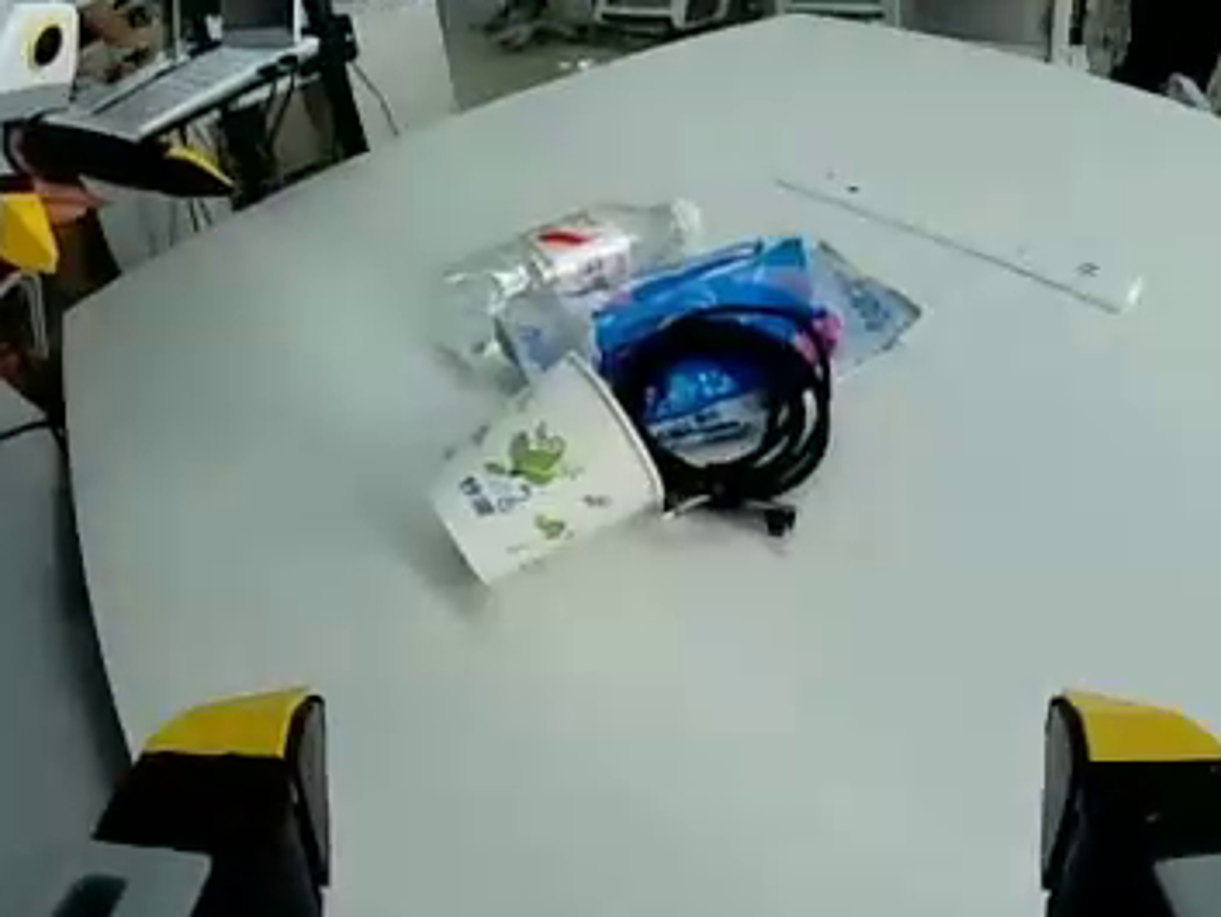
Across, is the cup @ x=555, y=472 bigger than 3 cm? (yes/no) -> yes
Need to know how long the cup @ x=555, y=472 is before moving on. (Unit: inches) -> 3.2 in
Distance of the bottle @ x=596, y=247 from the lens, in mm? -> 420 mm
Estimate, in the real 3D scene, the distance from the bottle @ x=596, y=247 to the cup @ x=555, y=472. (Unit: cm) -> 18.5 cm
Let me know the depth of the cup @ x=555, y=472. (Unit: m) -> 0.273 m
